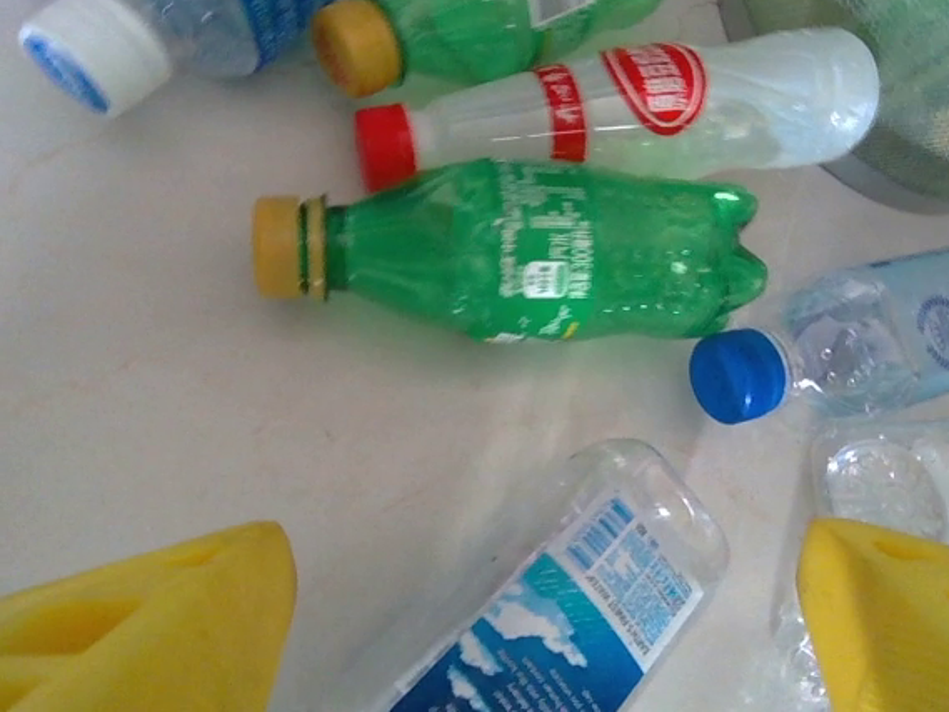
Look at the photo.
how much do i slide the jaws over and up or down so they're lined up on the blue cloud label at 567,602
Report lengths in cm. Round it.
Right by 1 cm, then down by 6 cm
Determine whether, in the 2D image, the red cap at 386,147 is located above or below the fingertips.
Above
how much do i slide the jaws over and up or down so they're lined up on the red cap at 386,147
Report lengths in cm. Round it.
Left by 5 cm, then up by 3 cm
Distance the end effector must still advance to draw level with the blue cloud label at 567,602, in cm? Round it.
5 cm
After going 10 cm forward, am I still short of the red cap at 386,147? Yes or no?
Yes
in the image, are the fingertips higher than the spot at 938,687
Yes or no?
Yes
